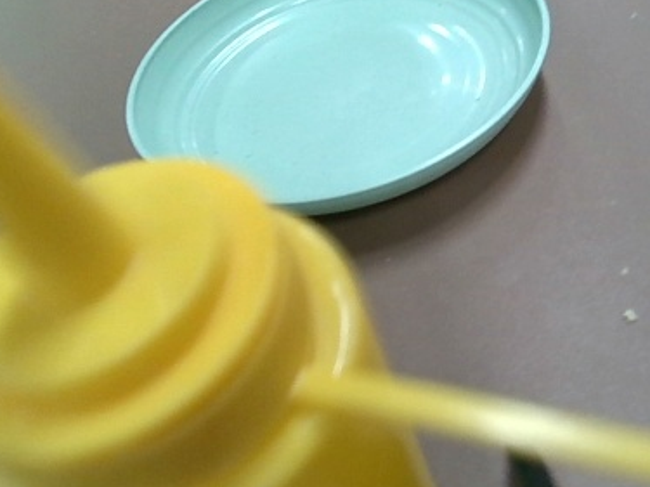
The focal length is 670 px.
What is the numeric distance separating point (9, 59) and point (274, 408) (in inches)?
17.34

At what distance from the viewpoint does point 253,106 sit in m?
0.33

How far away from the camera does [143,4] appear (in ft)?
1.45

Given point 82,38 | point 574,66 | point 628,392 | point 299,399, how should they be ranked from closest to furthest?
point 299,399 < point 628,392 < point 574,66 < point 82,38

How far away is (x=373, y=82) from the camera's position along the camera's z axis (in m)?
0.32

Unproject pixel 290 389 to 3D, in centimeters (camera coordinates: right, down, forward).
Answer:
(-0.3, 1.4, 6.4)

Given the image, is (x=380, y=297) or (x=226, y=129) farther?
(x=226, y=129)

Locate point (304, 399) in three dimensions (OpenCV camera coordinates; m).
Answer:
(-0.002, 0.015, 0.065)

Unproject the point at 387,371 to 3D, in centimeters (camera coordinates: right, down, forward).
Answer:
(2.1, 4.3, 22.5)

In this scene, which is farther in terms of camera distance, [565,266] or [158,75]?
[158,75]

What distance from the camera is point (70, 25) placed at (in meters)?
0.45

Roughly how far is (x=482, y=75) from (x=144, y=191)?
0.848 feet

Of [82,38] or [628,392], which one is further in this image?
[82,38]

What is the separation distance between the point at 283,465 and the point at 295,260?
0.066 feet

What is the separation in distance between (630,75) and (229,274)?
0.27 metres

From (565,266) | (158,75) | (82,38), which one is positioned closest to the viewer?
(565,266)

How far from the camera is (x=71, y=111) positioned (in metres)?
0.38

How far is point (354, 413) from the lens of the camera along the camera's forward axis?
6.8 cm

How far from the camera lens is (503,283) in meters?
0.23

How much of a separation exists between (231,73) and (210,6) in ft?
0.15

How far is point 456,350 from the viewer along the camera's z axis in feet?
0.73

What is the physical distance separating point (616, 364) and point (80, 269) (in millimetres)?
183

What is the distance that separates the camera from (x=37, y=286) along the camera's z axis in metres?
0.07
